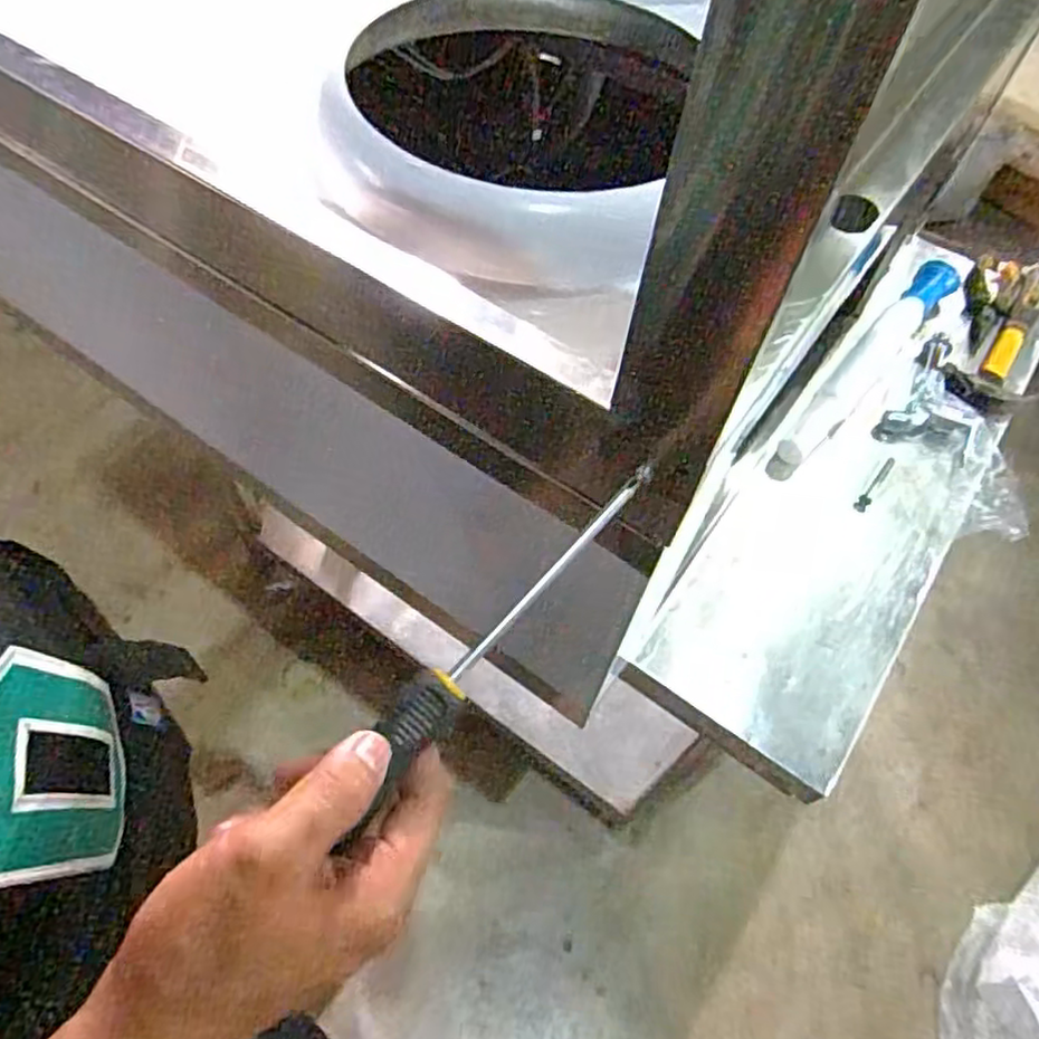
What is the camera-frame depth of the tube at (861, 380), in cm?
83.3
